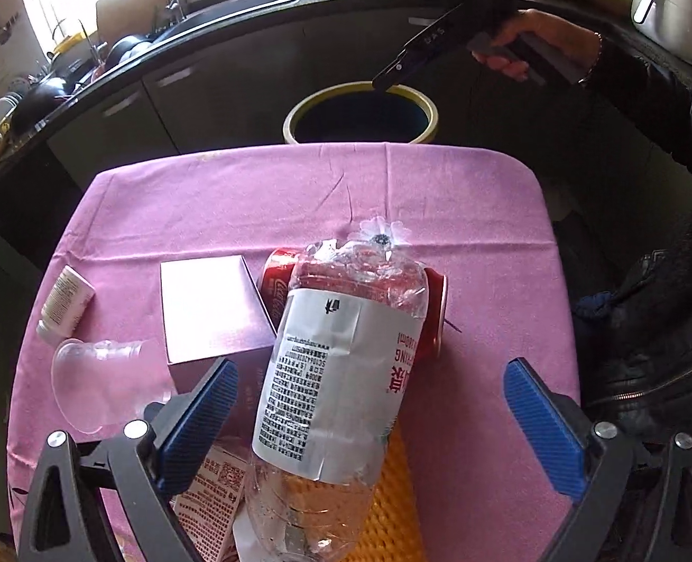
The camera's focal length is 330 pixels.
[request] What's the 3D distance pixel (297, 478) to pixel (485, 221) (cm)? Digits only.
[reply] 24.4
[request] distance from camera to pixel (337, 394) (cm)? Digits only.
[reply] 10.2
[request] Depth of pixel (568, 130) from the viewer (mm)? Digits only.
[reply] 848
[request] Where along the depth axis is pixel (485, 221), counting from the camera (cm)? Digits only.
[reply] 25.9
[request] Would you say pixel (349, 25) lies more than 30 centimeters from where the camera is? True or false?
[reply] True.
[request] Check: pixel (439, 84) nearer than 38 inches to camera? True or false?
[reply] True.
